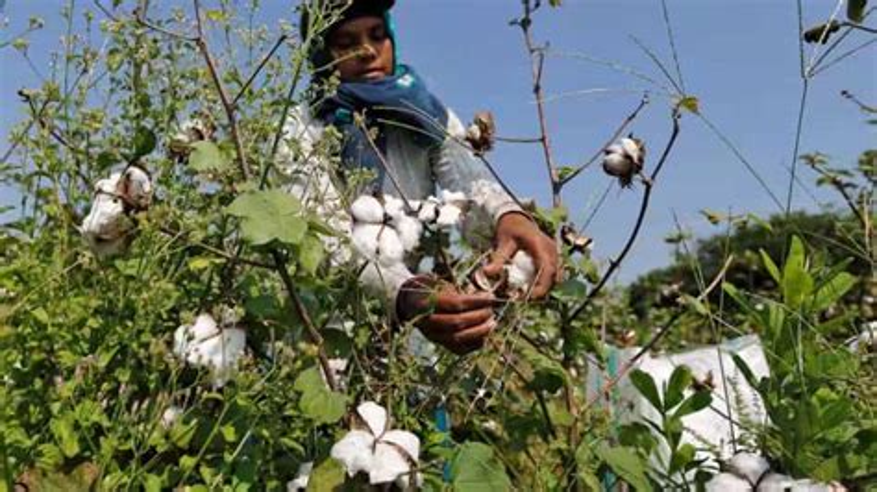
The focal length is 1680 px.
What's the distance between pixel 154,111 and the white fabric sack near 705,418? 1.48 m
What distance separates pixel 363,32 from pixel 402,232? 1.50 m
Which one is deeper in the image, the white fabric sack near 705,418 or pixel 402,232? The white fabric sack near 705,418
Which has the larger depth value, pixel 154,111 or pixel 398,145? Pixel 398,145
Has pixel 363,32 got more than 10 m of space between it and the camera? No
